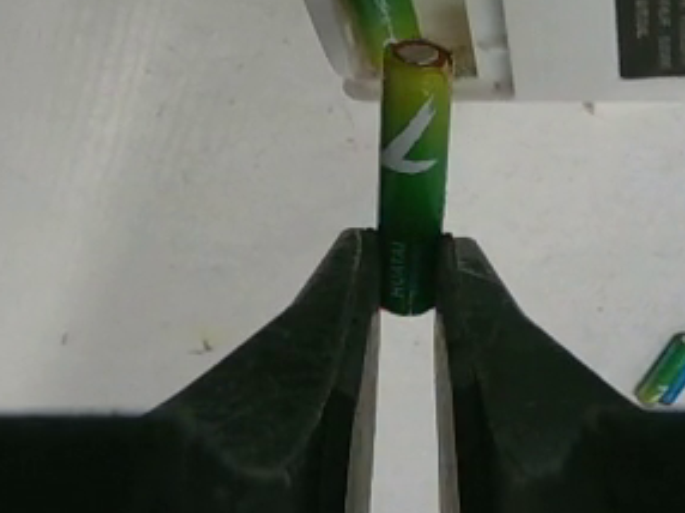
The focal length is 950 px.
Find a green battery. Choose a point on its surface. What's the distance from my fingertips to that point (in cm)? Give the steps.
Where the fingertips would meet: pixel (405, 250), depth ≈ 14.9 cm
Green battery: pixel (415, 73), depth ≈ 12.5 cm
Forward = object depth − fingertip depth = 12.5 − 14.9 = -2.4 cm
Right of the fingertips ≈ 0.2 cm
Down from the fingertips ≈ -2.6 cm
Straight-line distance = √(forward² + right² + down²) = √((-2.4)² + 0.2² + (-2.6)²) = 3.5 cm
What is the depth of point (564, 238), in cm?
36.7
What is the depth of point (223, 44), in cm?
26.9
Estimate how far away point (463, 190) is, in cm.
33.4
